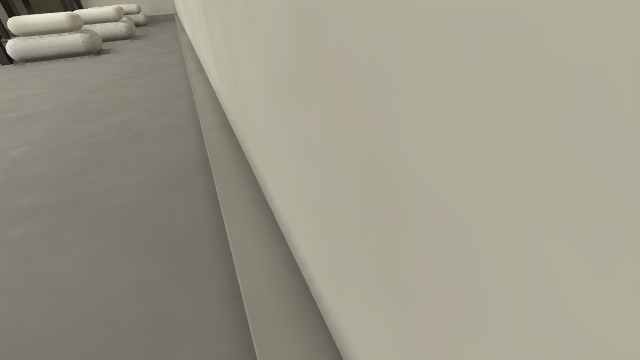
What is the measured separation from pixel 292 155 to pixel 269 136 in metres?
0.070

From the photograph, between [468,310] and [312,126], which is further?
[312,126]

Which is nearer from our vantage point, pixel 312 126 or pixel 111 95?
pixel 312 126

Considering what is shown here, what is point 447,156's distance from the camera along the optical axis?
7.1 centimetres

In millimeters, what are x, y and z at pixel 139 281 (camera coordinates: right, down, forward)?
(-273, 154, 463)

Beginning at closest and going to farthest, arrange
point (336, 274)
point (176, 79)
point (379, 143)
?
point (379, 143) → point (336, 274) → point (176, 79)

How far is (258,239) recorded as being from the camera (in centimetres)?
34.9

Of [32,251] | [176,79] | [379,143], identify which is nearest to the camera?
[379,143]

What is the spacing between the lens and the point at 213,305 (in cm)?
41.9

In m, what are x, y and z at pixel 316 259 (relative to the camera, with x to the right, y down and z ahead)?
(-0.003, 0.059, 0.226)

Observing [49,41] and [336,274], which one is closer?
[336,274]

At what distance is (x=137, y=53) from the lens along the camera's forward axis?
8.094 ft

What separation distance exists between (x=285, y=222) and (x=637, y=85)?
0.294m

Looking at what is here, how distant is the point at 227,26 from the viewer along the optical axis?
0.332 meters

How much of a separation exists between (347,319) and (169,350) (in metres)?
0.293

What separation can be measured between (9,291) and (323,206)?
0.575m

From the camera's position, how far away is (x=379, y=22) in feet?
0.266

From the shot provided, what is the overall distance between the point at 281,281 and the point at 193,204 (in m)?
0.399

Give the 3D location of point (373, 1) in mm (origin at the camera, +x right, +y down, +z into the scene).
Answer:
(14, -47, 81)

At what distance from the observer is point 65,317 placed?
16.46 inches

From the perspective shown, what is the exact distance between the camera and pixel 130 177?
2.422ft

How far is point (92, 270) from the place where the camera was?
0.489 metres

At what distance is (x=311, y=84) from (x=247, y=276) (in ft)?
0.742
